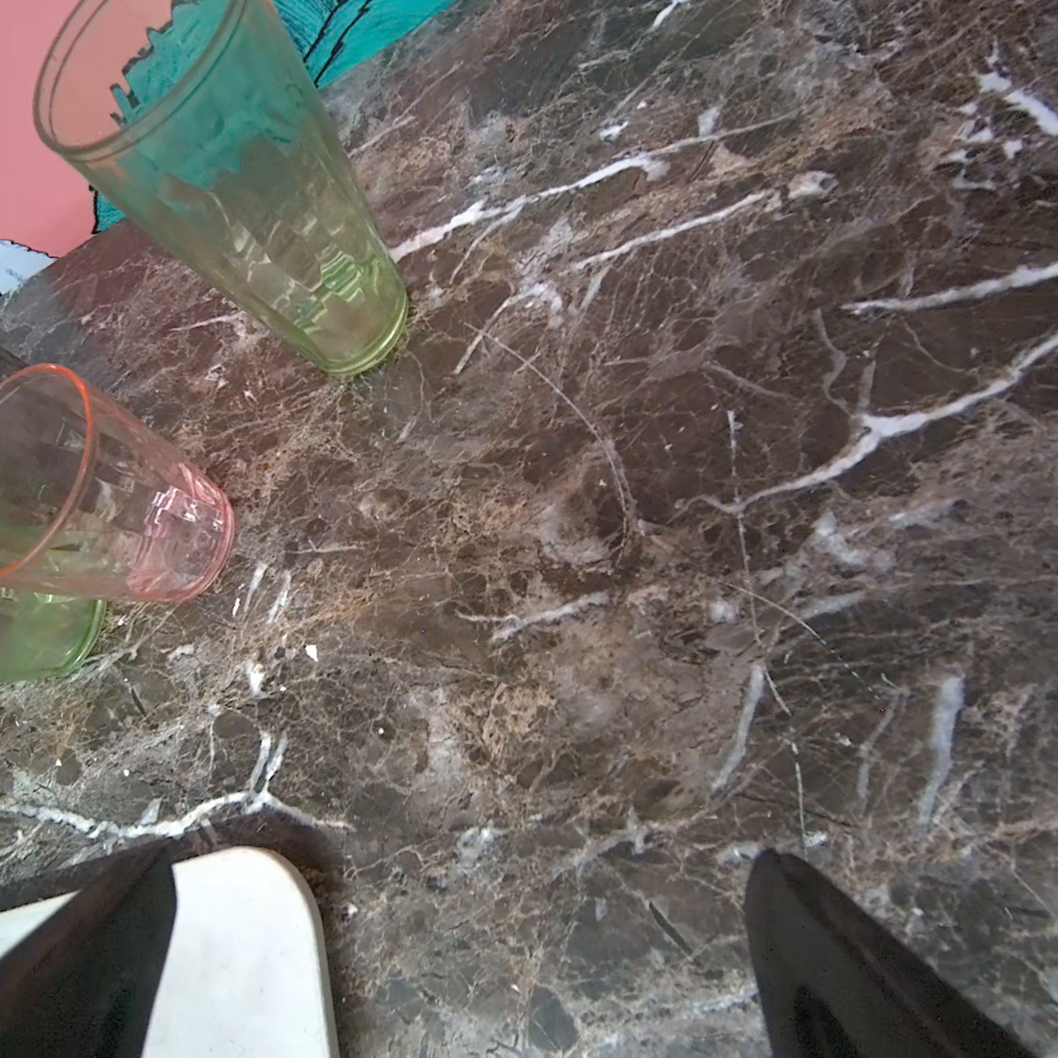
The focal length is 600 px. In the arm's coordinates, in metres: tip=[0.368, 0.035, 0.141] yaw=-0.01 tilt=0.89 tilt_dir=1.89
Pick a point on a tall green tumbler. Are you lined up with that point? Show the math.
Tall green tumbler: pixel (176, 102)
Spot straight below the gripper: (588, 830)
Error right in the image ≈ -0.077 m
Error up in the image ≈ 0.186 m
Image right, in the arm's axes = (cos(yaw), sin(yaw)) = (cos(-0.01), sin(-0.01)) = (1.000, -0.010)
Image up, in the arm's axes = (-sin(yaw), cos(yaw)) = (0.010, 1.000)
Move = error right * image right + error up * image up = -0.077 * (1.000, -0.010) + 0.186 * (0.010, 1.000) = (-0.075, 0.187) m
New position = tip + move = (0.368, 0.035) + (-0.075, 0.187) = (0.293, 0.222) m
Distance to move = sqrt((-0.075)^2 + 0.187^2) = 0.201 m
Lined up (within 0.02 m)? 0.201 >= 0.02, so no
